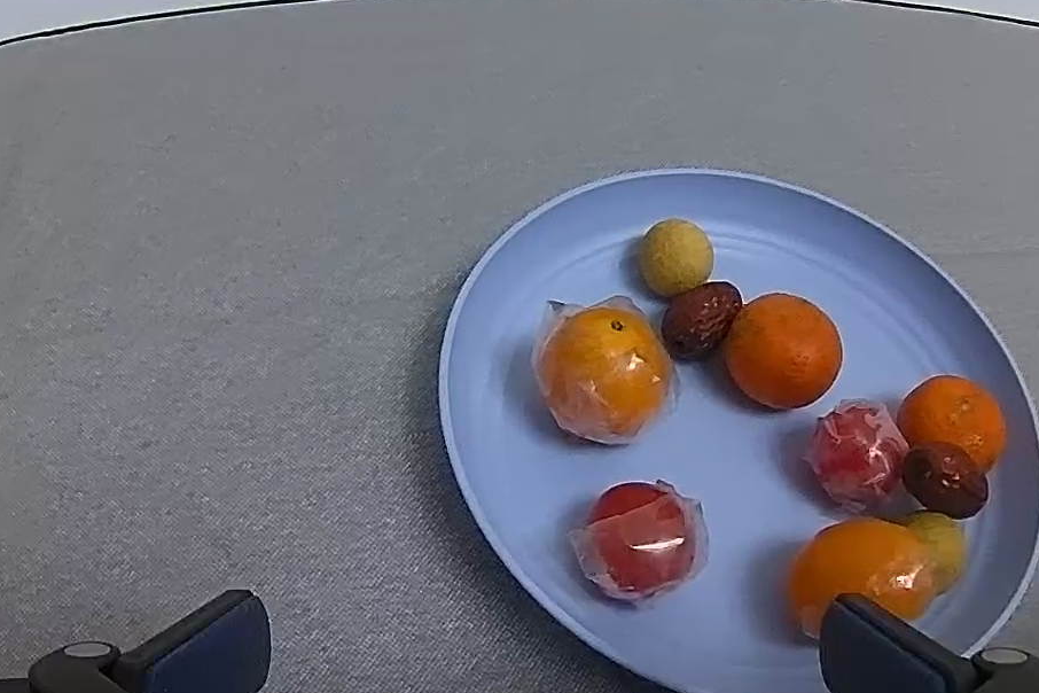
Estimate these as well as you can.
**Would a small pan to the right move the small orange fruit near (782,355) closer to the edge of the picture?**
No.

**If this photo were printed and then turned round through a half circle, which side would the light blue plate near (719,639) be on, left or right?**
Left.

